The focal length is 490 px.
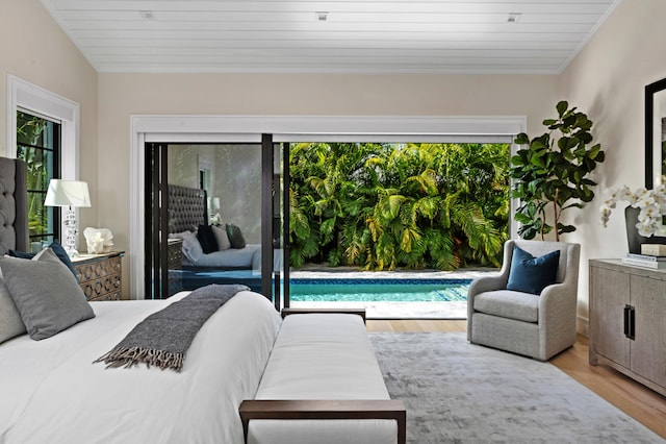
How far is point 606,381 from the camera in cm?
321

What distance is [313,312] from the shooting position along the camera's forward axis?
3129 millimetres

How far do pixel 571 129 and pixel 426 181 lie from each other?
3.91 m

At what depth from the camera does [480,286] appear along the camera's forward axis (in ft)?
13.7

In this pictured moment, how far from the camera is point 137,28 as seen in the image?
4.29 metres

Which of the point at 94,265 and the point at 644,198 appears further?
the point at 94,265

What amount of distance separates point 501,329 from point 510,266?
2.31 ft

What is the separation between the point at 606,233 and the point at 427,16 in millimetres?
2376

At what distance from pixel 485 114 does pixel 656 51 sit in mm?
1585

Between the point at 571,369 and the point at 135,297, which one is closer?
the point at 571,369

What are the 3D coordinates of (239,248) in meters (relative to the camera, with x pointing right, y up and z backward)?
(-0.96, -0.27, -5.05)

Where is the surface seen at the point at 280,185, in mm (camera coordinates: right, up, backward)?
(-537, 378, -4992)

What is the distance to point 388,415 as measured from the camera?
5.10 feet

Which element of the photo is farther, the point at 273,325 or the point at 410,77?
the point at 410,77

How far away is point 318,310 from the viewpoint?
10.4 ft

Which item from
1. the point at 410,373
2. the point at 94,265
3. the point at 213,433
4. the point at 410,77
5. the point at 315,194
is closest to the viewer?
the point at 213,433

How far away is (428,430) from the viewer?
2445mm

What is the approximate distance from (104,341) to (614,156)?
4013 mm

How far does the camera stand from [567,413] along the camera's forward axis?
2.68m

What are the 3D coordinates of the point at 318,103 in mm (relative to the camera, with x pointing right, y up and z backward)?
(-140, 1180, -4879)

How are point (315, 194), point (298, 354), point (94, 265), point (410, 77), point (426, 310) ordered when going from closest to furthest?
1. point (298, 354)
2. point (94, 265)
3. point (410, 77)
4. point (426, 310)
5. point (315, 194)

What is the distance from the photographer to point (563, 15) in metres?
4.10

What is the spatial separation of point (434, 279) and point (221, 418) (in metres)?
6.76
